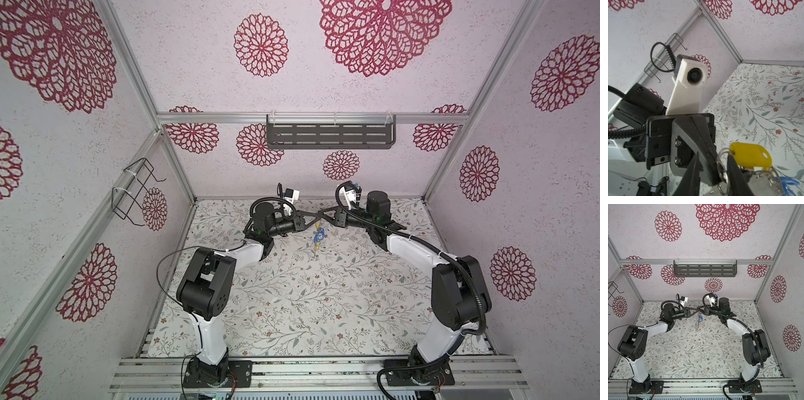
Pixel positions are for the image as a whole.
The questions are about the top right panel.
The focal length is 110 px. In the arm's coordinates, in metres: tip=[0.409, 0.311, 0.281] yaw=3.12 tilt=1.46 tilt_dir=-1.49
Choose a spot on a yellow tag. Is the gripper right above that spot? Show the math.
Yellow tag: at (750, 157)
Going straight down, the gripper lands at: (718, 165)
Gap right in the picture ≈ 0.023 m
Gap up in the picture ≈ 0.005 m
Picture right, in the arm's axes = (cos(yaw), sin(yaw)) = (cos(3.12), sin(3.12)) = (-1.000, 0.022)
Picture up, in the arm's axes = (-sin(yaw), cos(yaw)) = (-0.022, -1.000)
Move = gap right * picture right + gap up * picture up = 0.023 * (-1.000, 0.022) + 0.005 * (-0.022, -1.000) = (-0.023, -0.004) m
New position = tip + move = (0.409, 0.311) + (-0.023, -0.004) = (0.386, 0.307) m
Length of the move = sqrt((-0.023)^2 + (-0.004)^2) = 0.023 m
Lined up (within 0.02 m)? 0.023 >= 0.02, so no
